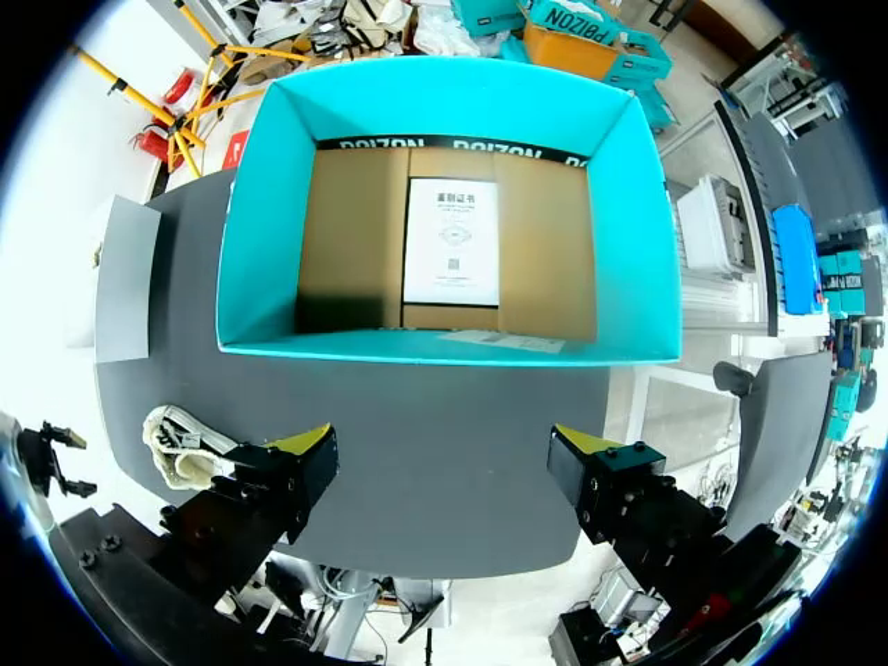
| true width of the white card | 0.11 m |
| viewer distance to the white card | 0.35 m |
